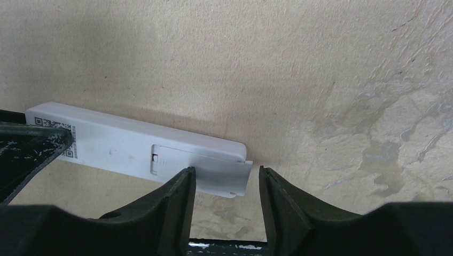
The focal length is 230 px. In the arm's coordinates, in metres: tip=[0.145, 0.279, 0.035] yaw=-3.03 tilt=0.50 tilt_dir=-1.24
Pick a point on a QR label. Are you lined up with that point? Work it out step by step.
QR label: at (59, 125)
Going straight down, the gripper lands at: (228, 169)
Offset right in the picture ≈ -0.111 m
Offset up in the picture ≈ 0.027 m
Picture right, in the arm's axes = (cos(yaw), sin(yaw)) = (cos(-3.03), sin(-3.03)) = (-0.994, -0.111)
Picture up, in the arm's axes = (-sin(yaw), cos(yaw)) = (0.111, -0.994)
Move = offset right × picture right + offset up × picture up = -0.111 × (-0.994, -0.111) + 0.027 × (0.111, -0.994) = (0.113, -0.015) m
New position = tip + move = (0.145, 0.279) + (0.113, -0.015) = (0.258, 0.264) m
Length of the move = √(0.113² + (-0.015)²) = 0.114 m
Lined up (within 0.02 m)? 0.114 ≥ 0.02, so no
